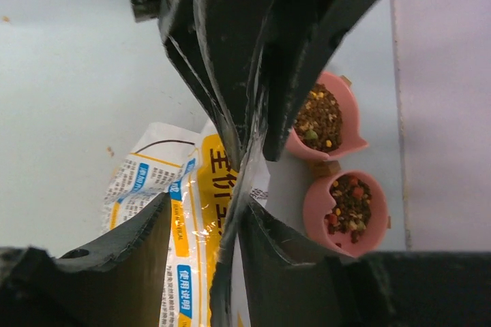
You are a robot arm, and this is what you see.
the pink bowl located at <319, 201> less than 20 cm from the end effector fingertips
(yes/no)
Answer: No
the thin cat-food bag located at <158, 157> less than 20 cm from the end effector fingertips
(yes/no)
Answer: Yes
